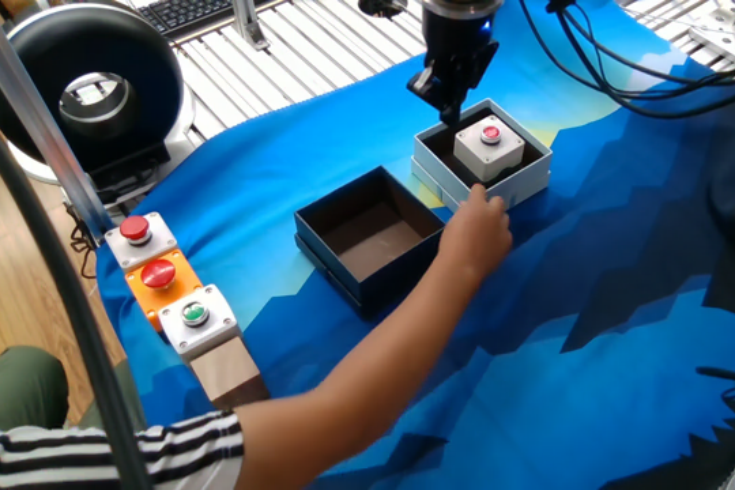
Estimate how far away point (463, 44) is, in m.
0.630
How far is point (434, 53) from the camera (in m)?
0.648
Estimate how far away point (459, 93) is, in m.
0.723
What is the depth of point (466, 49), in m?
0.636
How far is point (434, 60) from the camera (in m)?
0.652
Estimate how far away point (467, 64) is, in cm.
68.9
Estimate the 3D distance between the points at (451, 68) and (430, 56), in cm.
2.8
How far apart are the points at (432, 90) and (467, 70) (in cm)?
5.2
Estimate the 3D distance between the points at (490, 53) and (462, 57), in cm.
5.2
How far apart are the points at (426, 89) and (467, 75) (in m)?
0.062
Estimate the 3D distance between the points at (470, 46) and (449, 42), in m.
0.021
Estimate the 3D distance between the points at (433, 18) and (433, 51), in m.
0.036
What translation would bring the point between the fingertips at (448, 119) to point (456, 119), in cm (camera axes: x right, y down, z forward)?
1.0, 0.2, -0.9
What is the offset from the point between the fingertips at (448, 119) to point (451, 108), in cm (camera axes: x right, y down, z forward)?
0.2, -0.7, -2.9
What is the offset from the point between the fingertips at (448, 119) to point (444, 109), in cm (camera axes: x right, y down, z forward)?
-0.5, -0.5, -3.0
